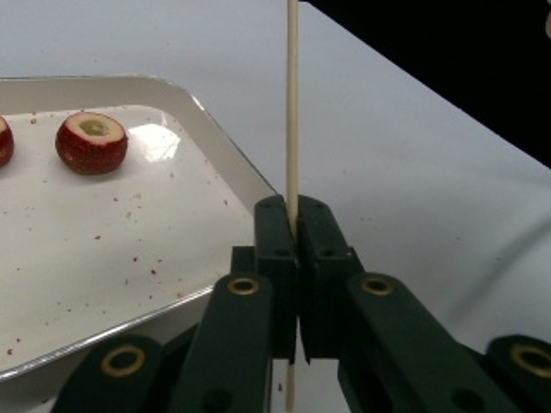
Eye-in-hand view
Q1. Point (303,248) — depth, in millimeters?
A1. roughly 85 mm

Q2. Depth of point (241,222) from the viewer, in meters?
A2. roughly 0.188 m

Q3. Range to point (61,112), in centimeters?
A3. roughly 19.9 cm

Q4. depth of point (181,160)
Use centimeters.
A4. roughly 20.5 cm

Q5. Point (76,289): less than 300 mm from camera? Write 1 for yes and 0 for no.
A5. 1

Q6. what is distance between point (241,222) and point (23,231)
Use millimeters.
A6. roughly 95 mm

